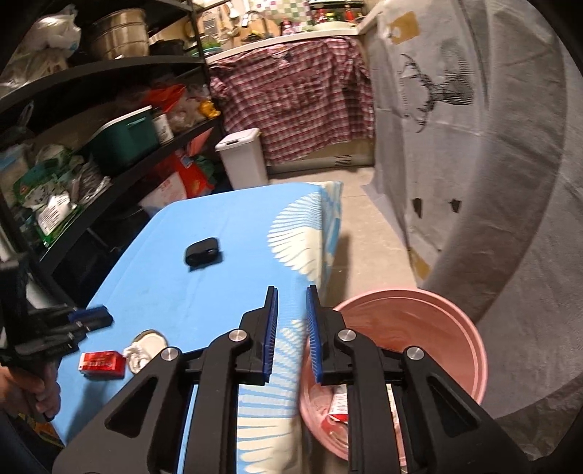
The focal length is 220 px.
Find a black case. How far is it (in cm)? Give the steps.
Pixel: (204, 250)
Edge pixels: (198, 241), (207, 267)
Size in pixels = √((207 − 198)² + (267 − 241)²) = 28 px
Actual size ≈ 4.7 cm
Depth = focal length × actual size / size in pixels = 220 × 4.7 / 28 = 36.9 cm
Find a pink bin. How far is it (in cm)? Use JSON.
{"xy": [437, 328], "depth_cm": 27.0}
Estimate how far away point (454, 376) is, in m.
0.218
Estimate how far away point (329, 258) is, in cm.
44.3
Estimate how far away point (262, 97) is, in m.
0.993
